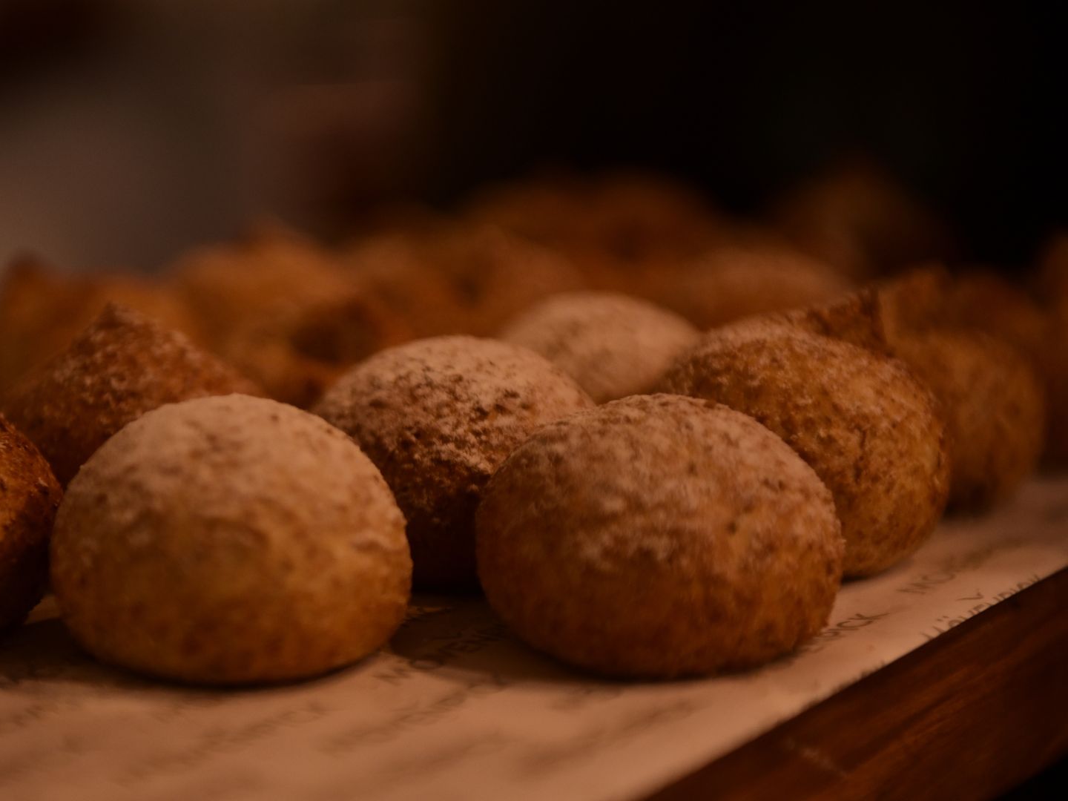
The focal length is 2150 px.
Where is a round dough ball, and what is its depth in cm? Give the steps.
Position in the image: (659, 541)
Endpoints: (478, 526), (839, 552)
Span in pixels = √((839 - 478)² + (552 - 526)²) = 362 px
Actual span ≈ 6.0 cm
Depth = focal length · actual span / span in pixels = 2150 · 6.0 / 362 = 35.6 cm
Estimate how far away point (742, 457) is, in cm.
35.9
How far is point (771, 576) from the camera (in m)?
0.35
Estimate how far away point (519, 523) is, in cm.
36.1
